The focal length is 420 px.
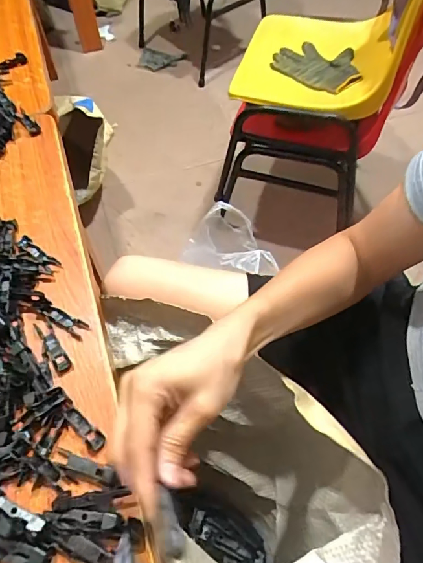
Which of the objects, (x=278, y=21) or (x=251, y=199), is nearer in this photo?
(x=278, y=21)

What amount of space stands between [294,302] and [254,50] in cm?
91.3

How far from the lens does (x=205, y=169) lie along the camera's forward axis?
1.373 m

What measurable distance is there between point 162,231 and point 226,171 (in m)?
0.299

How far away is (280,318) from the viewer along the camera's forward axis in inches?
13.48

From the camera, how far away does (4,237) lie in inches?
17.08

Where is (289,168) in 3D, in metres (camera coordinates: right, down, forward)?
(0.188, -0.272, 1.012)

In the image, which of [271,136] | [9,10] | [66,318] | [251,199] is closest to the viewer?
[66,318]

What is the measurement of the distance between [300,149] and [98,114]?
20.12 inches

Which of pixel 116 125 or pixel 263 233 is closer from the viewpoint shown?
pixel 263 233

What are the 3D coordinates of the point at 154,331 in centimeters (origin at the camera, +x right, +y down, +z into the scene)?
(-6.8, 5.9, 50.3)

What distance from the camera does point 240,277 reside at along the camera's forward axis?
0.525 m

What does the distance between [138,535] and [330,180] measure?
891mm

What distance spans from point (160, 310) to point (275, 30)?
0.913 m

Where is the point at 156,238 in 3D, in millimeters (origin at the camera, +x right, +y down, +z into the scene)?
(-160, -125, 1228)

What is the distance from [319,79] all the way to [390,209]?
71.1 centimetres

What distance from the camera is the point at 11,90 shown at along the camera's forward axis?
1.865 ft

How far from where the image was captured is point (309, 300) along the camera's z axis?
0.366 m

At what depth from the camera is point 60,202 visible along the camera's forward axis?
46.6cm

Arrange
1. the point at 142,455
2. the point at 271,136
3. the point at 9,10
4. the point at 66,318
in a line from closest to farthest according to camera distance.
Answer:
the point at 142,455, the point at 66,318, the point at 9,10, the point at 271,136

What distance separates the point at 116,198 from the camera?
1.297 metres

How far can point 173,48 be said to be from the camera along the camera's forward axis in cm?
179.9

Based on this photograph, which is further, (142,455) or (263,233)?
(263,233)
